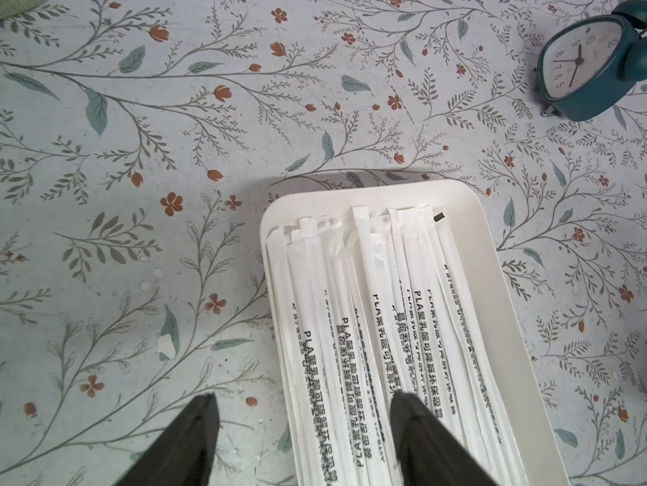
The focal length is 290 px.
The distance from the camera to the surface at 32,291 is 7 inches.
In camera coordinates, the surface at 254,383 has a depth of 8 inches.
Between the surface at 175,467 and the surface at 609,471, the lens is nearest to the surface at 175,467.
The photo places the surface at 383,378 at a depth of 9 inches.
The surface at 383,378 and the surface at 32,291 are 10 inches apart.
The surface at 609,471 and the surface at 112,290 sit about 17 inches from each other.
